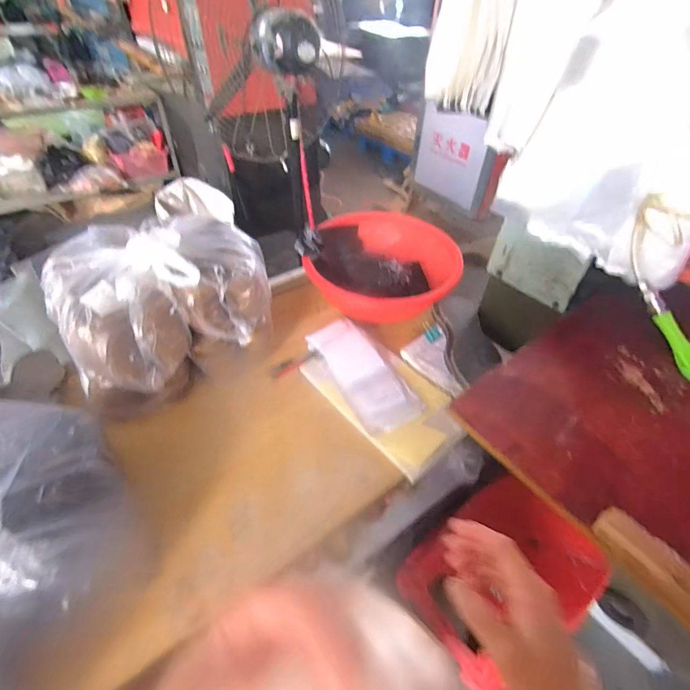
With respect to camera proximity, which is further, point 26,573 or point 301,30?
point 301,30

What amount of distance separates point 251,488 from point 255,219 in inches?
71.92

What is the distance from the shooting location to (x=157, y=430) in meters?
0.752

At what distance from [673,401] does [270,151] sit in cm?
142.6

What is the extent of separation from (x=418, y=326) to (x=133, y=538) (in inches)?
30.26

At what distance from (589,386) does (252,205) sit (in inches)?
78.58

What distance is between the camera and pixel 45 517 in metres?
0.525

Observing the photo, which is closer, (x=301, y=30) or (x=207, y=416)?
(x=207, y=416)

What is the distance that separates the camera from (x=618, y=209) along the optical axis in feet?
1.896

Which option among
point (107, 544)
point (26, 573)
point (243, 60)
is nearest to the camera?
point (26, 573)

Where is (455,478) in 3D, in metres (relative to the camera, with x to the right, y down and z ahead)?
(0.273, 0.327, 0.931)

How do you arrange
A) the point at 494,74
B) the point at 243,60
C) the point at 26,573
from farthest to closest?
the point at 243,60, the point at 494,74, the point at 26,573

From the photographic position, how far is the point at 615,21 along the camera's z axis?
0.494m

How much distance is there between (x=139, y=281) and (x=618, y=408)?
0.805m

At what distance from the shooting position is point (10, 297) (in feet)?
5.247

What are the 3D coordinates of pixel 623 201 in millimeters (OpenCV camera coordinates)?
(418, -215, 568)

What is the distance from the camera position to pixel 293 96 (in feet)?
4.013

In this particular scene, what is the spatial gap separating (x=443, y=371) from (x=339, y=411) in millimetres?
267

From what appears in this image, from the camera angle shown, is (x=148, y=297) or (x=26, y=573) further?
(x=148, y=297)

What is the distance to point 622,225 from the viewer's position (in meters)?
0.581

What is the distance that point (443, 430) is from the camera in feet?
2.574

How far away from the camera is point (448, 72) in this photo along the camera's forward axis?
690 mm

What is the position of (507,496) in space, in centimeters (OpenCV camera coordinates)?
(39.2, 36.6, 91.5)
